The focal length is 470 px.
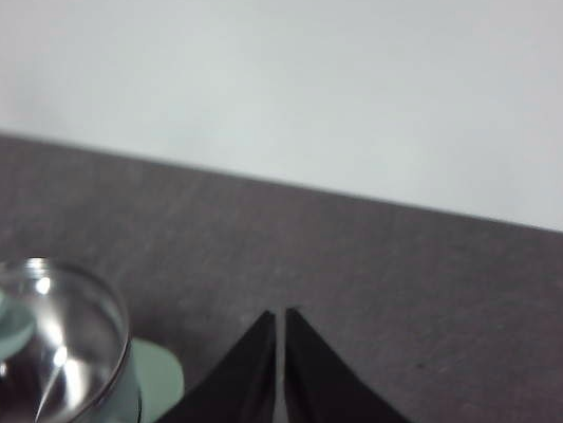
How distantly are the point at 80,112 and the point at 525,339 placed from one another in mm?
705

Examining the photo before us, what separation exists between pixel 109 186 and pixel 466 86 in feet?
1.694

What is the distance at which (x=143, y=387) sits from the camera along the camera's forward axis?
0.388 m

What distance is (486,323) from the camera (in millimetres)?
549

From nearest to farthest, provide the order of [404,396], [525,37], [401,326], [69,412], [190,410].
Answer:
[190,410]
[69,412]
[404,396]
[401,326]
[525,37]

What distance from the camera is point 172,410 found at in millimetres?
77

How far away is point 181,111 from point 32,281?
42.5cm

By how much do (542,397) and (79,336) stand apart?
1.426ft

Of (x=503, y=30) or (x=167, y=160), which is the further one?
(x=167, y=160)

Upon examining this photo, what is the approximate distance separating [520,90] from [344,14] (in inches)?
9.42

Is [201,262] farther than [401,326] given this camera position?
Yes

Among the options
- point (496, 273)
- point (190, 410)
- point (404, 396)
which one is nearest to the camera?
point (190, 410)

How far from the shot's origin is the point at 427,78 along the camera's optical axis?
619mm

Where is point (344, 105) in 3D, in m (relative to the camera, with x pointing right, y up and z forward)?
(0.088, 0.148, 0.663)

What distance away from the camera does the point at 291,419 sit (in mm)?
110

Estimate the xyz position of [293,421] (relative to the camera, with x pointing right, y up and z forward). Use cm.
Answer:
(0.3, -4.7, 10.7)

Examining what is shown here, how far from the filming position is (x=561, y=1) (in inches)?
21.26

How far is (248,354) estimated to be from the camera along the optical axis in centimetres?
9.6

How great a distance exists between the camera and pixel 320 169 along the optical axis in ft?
2.396

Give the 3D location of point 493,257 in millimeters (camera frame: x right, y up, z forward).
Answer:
(285, -62, 645)

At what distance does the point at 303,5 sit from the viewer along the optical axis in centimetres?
60.2

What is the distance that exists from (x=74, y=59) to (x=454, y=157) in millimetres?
575

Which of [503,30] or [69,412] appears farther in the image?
[503,30]
